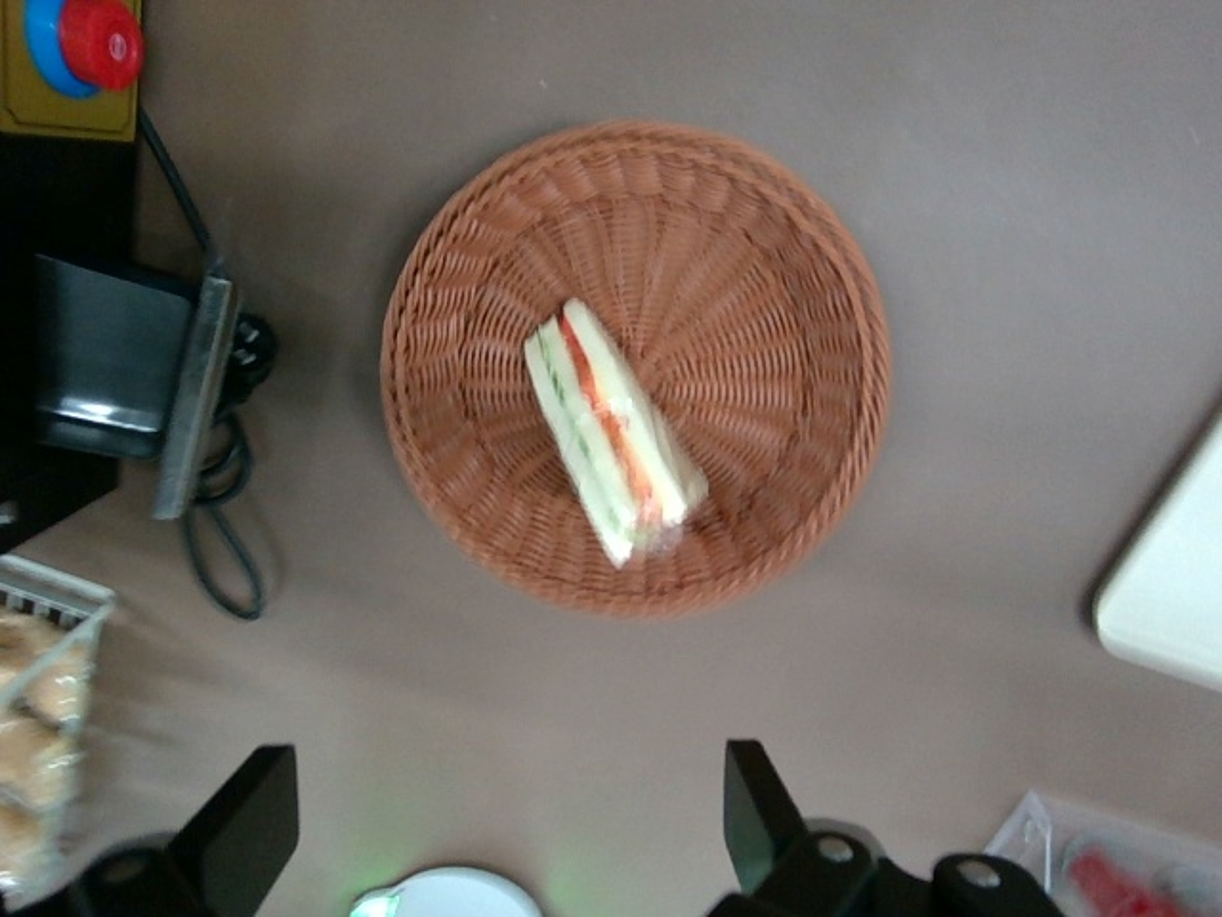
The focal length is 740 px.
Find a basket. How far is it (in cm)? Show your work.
Position in the image: (732, 287)
Edges: (382, 369), (888, 369)
Size in pixels = 888 - 382 = 506 px
Physical size ~ 29.2 cm
Depth = focal length * physical size / size in pixels = 740 * 29.2 / 506 = 42.7 cm
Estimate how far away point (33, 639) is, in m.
0.503
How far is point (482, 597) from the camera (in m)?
0.542
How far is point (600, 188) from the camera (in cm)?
42.2
